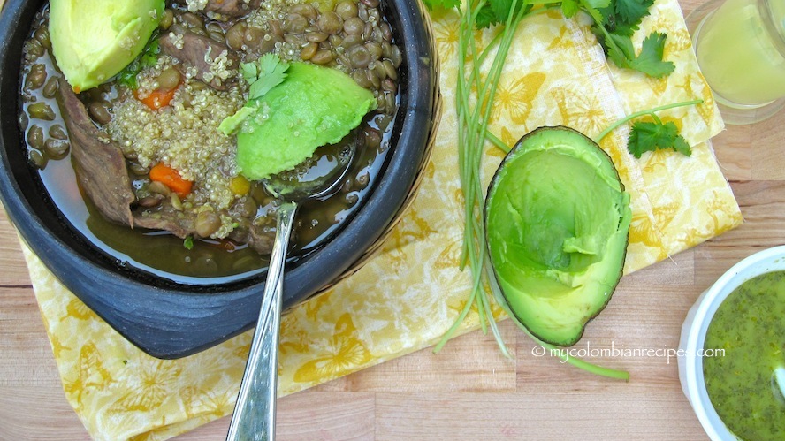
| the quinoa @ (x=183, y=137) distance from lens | 354 millimeters. |
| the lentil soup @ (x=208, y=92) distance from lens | 357 millimeters. |
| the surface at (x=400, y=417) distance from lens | 434 millimeters. |
